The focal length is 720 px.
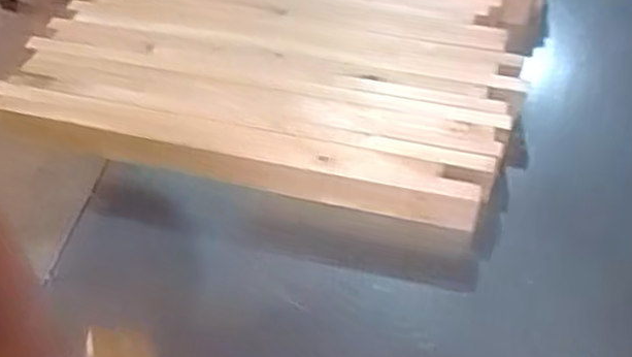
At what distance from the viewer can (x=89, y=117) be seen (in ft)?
2.40

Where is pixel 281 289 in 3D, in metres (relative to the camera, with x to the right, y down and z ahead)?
(-0.031, 0.102, 0.659)

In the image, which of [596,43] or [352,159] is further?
[596,43]

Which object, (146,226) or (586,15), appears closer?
(146,226)

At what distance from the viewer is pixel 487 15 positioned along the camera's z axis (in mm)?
819

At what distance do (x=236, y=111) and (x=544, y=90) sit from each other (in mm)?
358

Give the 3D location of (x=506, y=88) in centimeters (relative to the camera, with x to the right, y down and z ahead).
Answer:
(19.6, -9.3, 74.1)

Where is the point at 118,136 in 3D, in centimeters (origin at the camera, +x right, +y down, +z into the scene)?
(-20.2, -4.3, 72.8)

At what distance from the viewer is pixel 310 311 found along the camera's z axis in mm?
645

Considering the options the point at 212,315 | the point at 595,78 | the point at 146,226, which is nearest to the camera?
the point at 212,315

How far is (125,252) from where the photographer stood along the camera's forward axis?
2.256 ft

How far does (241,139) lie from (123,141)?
126 mm

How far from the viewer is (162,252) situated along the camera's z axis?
68.8 centimetres

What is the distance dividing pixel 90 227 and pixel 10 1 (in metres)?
1.87

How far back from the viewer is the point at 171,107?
2.424 feet

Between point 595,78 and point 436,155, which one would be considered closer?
point 436,155

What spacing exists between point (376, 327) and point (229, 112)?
0.26 m

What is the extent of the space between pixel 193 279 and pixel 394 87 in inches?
11.20

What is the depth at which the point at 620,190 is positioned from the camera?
0.71m

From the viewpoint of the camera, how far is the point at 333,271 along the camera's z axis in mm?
672

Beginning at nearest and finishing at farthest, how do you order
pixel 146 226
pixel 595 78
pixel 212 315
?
pixel 212 315 → pixel 146 226 → pixel 595 78

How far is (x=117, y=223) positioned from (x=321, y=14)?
340 mm

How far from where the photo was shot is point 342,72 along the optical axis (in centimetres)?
76.7
